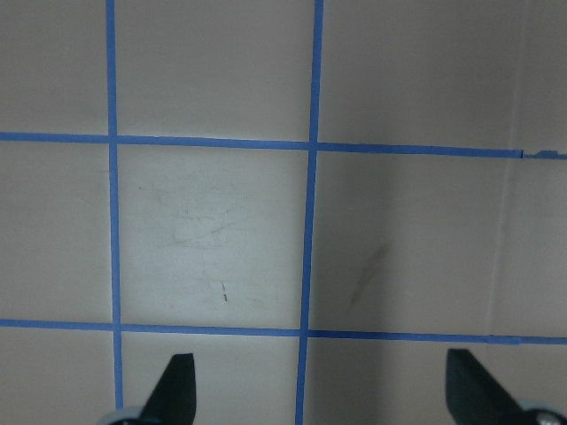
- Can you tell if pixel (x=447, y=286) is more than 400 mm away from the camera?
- yep
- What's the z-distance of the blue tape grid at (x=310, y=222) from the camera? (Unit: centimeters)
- ~51.3 cm
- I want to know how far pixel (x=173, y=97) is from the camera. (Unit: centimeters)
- ~49.0 cm
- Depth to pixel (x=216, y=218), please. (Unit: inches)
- ~20.2 in
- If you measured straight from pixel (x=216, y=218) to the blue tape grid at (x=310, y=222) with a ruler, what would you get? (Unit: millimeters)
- ~117 mm
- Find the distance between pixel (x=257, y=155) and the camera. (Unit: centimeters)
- ~50.0 cm
